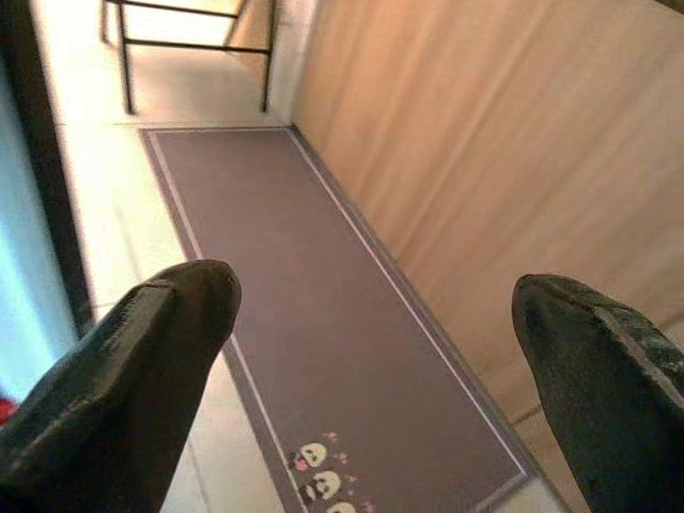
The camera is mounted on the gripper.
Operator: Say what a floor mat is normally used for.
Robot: Covering and protecting the floor.
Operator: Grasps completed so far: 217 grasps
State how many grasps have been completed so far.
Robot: So far, 217 grasps have been completed.
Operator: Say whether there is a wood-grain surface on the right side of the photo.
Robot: Yes, there is.
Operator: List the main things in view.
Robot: A long mat with cartoon pandas, a pale tiled floor, a wood-grain panel, thin dark metal legs, something light blue at the left, and two dark gripper fingers.
Operator: For this photo, is the wood-panelled wall at column 481, row 160 or the spot at column 124, row 367 closer to the camera?
Robot: the spot at column 124, row 367
